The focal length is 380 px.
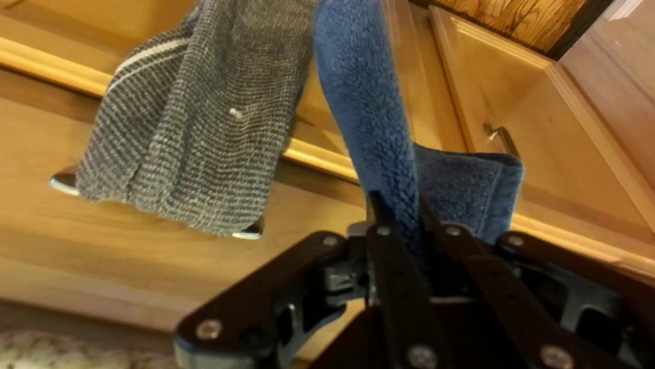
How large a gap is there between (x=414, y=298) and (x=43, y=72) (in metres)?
0.309

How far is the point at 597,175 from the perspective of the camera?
1.774 ft

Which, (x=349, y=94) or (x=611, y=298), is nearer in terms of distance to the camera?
(x=611, y=298)

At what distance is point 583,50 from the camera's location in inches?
31.56

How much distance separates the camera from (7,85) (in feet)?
0.848

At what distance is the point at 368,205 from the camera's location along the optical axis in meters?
0.158

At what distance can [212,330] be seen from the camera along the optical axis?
0.083 m

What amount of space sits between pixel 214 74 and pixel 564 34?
38.96 inches

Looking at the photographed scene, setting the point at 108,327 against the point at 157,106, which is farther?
the point at 157,106

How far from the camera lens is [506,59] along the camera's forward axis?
75.0 cm

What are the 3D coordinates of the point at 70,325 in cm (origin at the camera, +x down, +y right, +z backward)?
(6.7, -12.3, -17.8)

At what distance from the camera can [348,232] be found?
5.30 inches

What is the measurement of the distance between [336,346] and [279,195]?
0.680 ft

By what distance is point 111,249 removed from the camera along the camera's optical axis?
20.5 cm

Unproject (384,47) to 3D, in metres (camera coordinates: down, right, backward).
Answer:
(-0.062, 0.025, -0.170)

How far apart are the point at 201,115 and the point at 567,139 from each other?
57.9 centimetres

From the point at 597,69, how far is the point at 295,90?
2.472 feet

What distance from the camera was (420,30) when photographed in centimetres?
70.0

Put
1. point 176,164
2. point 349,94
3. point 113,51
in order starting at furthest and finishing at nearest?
point 113,51 → point 176,164 → point 349,94

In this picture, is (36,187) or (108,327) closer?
(108,327)

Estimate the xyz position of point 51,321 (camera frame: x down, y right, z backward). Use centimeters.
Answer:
(6.4, -13.0, -17.7)

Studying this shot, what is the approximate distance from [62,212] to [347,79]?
0.175 meters

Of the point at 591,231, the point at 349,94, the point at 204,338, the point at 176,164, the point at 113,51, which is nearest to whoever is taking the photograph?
the point at 204,338
